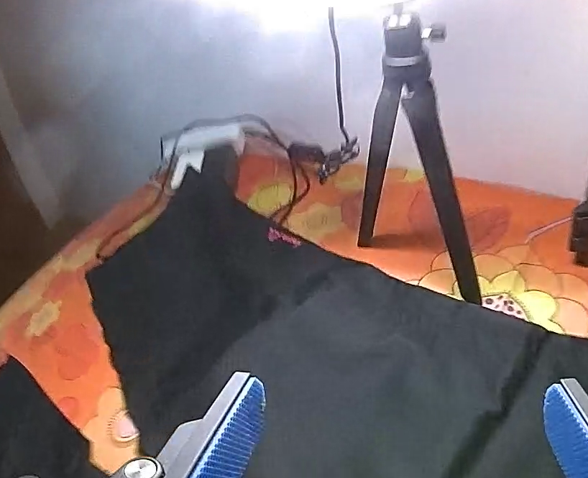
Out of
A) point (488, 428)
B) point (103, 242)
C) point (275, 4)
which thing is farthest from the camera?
point (103, 242)

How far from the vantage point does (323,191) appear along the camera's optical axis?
0.49 meters

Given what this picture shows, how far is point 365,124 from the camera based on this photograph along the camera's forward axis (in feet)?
1.60

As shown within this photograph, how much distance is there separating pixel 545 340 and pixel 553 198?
0.613 feet

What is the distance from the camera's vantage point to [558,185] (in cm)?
36.5

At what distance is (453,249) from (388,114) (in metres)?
0.10

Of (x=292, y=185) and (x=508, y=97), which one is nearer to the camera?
(x=508, y=97)

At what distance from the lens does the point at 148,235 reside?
52.5cm

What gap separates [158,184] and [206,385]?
44.5 cm

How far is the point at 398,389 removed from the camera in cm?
25.6

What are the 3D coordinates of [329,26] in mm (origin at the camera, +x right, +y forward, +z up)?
(28, 437, 227)

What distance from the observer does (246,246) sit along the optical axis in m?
0.44

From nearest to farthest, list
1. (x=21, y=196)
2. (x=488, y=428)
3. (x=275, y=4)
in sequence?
(x=488, y=428)
(x=275, y=4)
(x=21, y=196)

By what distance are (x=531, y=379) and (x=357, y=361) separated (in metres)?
0.11

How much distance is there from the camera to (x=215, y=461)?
8.3 centimetres

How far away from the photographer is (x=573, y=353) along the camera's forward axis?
22.6cm

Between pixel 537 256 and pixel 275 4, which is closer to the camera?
pixel 537 256

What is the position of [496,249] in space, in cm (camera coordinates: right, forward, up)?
(16.7, 34.1, -0.7)

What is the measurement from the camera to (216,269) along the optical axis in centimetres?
42.6

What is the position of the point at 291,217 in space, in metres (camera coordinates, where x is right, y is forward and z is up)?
(-0.003, 0.469, 0.023)

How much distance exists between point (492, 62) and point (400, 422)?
1.018ft

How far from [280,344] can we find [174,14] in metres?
0.50
